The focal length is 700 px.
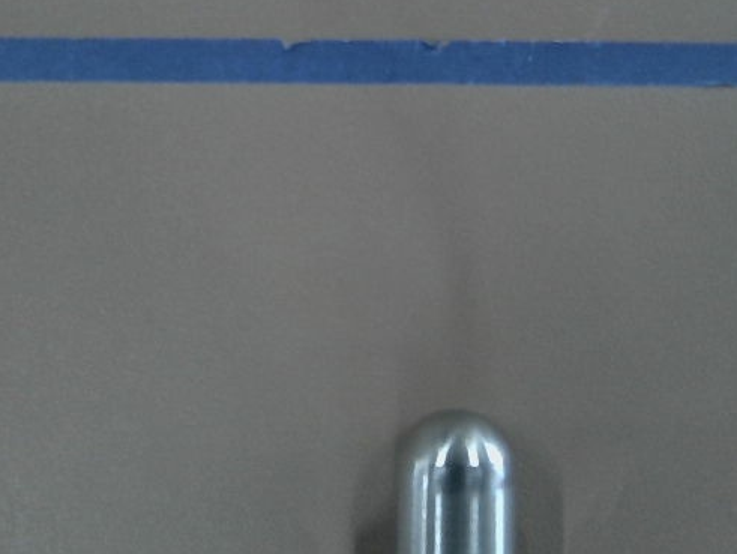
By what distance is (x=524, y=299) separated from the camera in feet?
0.522

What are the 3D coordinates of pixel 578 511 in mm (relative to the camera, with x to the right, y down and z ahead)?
(49, 54, 162)

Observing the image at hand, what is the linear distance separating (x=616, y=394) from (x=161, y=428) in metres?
0.105

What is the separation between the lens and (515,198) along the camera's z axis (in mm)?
157

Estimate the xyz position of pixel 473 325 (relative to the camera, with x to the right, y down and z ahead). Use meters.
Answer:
(0.024, 0.011, 0.160)

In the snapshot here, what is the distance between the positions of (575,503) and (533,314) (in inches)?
1.78

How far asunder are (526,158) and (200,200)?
7.4 cm

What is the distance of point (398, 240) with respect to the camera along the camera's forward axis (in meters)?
0.159

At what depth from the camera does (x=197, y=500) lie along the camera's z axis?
0.164 metres

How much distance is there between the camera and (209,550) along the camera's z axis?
0.165m

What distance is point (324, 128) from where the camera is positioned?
15.7 centimetres

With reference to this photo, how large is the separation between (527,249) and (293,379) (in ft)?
0.201

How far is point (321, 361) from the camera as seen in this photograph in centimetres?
16.1

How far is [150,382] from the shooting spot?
0.533 ft

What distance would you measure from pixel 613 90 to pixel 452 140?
0.125 feet

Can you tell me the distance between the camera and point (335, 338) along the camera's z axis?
0.161 meters

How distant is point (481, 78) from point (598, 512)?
103 millimetres

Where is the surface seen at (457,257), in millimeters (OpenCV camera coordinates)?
(20, -4, 159)
